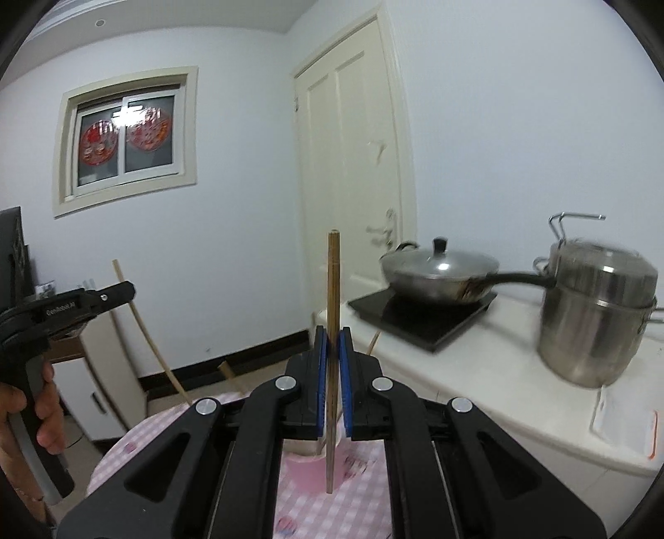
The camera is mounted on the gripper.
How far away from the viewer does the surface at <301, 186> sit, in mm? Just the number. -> 1630
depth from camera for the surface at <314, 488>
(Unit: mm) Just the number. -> 252
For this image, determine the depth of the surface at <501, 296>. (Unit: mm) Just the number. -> 701
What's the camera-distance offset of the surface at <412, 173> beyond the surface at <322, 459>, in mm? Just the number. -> 672
